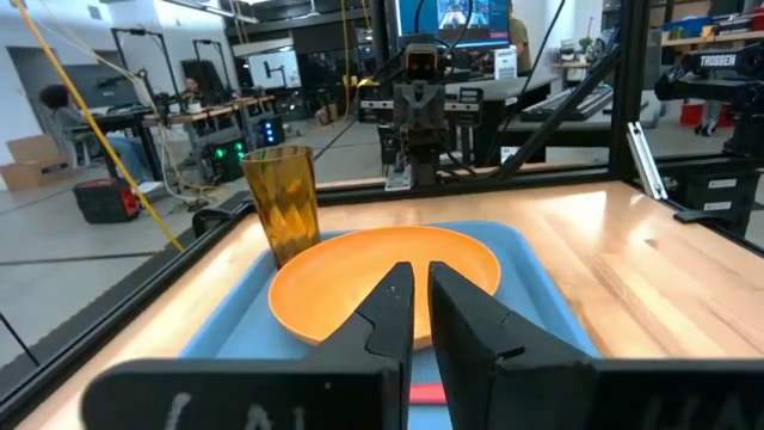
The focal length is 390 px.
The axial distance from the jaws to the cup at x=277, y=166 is 37.0 centimetres.
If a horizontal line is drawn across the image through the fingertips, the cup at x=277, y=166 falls above it.
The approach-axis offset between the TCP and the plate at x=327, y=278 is 34.0 centimetres.
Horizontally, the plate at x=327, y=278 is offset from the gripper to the left.
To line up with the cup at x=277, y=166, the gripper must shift left.
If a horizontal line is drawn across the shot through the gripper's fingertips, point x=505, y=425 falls below it.
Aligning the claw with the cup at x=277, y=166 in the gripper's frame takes 14.3 centimetres to the left and 4.6 centimetres down.
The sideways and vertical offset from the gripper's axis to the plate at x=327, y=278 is 8.5 centimetres to the left and 18.4 centimetres down.
